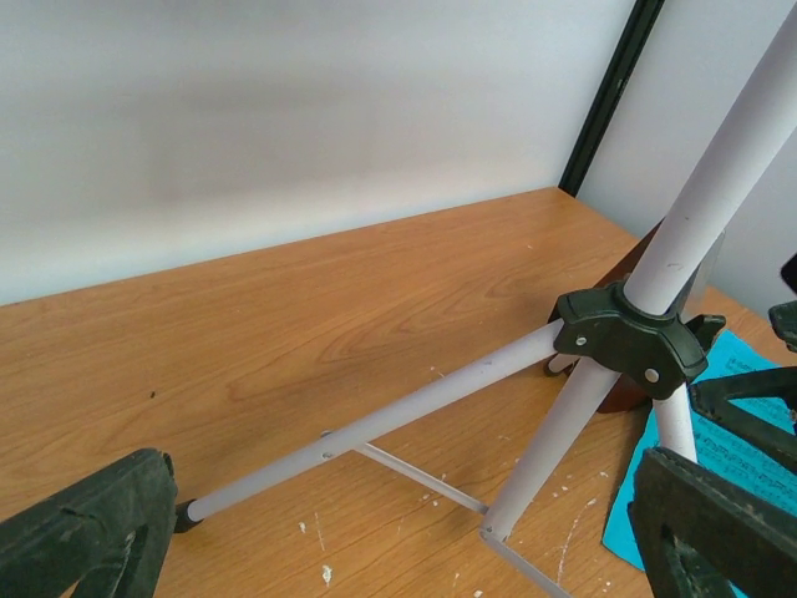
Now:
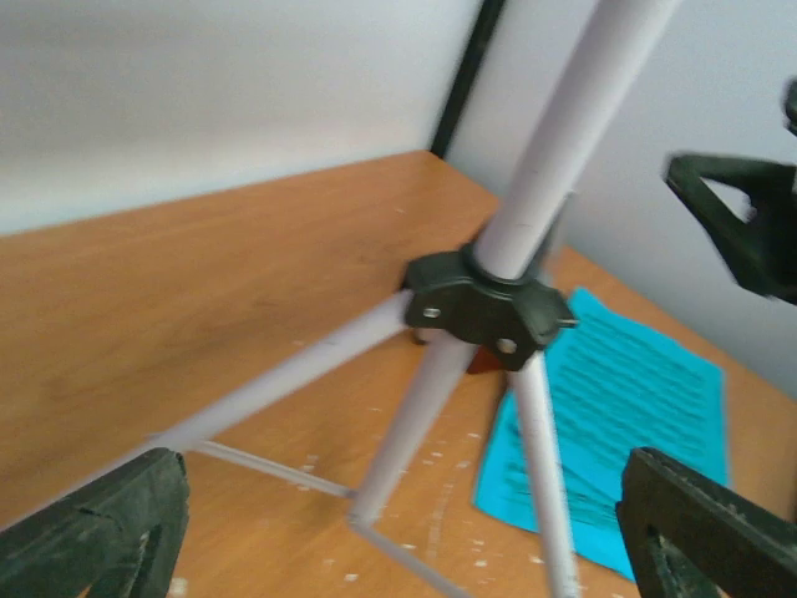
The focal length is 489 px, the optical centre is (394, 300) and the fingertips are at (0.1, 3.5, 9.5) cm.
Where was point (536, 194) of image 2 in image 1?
[687, 238]
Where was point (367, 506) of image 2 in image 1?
[499, 524]
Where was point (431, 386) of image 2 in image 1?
[571, 413]
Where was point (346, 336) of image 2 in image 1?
[499, 359]
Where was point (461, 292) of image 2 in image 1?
[610, 324]
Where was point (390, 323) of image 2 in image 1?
[542, 348]
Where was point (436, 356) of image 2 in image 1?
[578, 384]
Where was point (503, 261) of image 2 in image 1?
[651, 297]
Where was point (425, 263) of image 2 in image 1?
[574, 297]
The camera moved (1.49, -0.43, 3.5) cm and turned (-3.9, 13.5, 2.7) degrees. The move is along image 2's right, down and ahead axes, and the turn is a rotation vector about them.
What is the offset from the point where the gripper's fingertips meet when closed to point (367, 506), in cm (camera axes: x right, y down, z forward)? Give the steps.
Same point in image 1: (499, 524)
Lens distortion: small
Corrected for the turn = (499, 524) rotated by (3.9, -13.5, -2.7) degrees = (390, 478)
Disparity in y = 478 - 506 = -28 px
Pixels from centre = 478 - 300 = 178 px
Depth = (focal length * move down - pixels from centre * move ahead) / disparity = (489 * (-0.43) - 178 * 3.5) / (-28) = (-210.27 - 623) / (-28) = -833.27 / (-28) = 29.8 cm
Right of the camera = (x - centre x) * depth / focal length = (367 - 394) * 29.8 / 489 = -1.6 cm
Down from the camera = (y - centre y) * depth / focal length = (506 - 300) * 29.8 / 489 = 12.6 cm
From the fingertips = (right, down, depth) - fingertips = (-1.6, 12.6, 29.8) - (0.1, 3.5, 9.5) = (-1.7, 9.1, 20.3) cm
If I closed now, would that point be between the fingertips? no
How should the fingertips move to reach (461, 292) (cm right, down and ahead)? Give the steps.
Same point in image 1: (610, 324)
Lens distortion: small, but the parallax is too slight for a reliable depth
Depth by eye: about 17.8 cm
Right of the camera = (x - centre x) * depth / focal length = (461 - 394) * 17.8 / 489 = 2.4 cm
Down from the camera = (y - centre y) * depth / focal length = (292 - 300) * 17.8 / 489 = -0.3 cm
From the fingertips = (right, down, depth) - fingertips = (2.4, -0.3, 17.8) - (0.1, 3.5, 9.5) = (2.3, -3.8, 8.3) cm
If I closed now, would that point be between the fingertips? no
